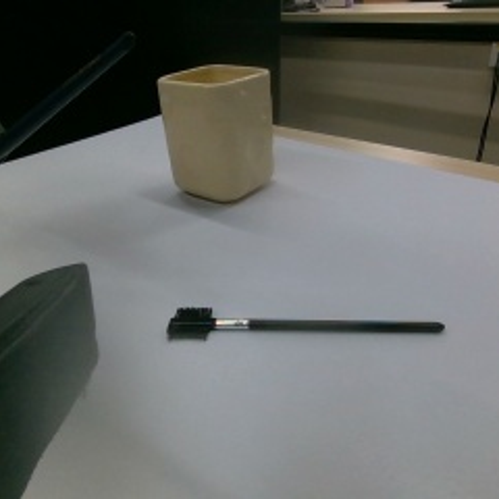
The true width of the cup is 9.6 centimetres.
